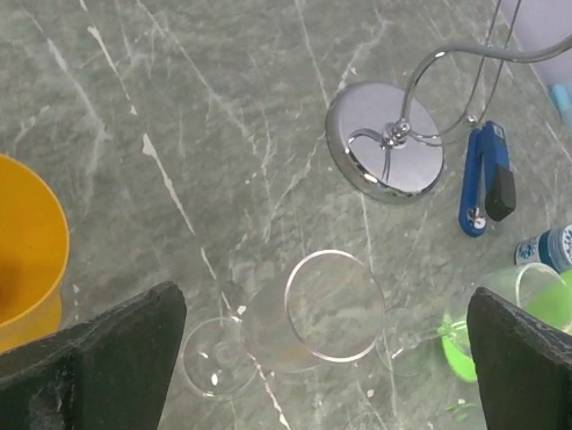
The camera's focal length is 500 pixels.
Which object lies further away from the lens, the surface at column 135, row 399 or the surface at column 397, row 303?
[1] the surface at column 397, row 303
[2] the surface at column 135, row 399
[1]

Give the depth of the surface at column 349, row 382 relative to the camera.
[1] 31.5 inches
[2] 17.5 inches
[2]

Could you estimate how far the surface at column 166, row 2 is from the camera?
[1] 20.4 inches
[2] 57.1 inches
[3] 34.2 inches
[1]

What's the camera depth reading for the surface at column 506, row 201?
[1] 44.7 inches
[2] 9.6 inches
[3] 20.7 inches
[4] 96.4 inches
[3]

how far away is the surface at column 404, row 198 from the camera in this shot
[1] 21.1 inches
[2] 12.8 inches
[1]

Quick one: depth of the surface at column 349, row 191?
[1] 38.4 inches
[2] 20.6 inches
[2]

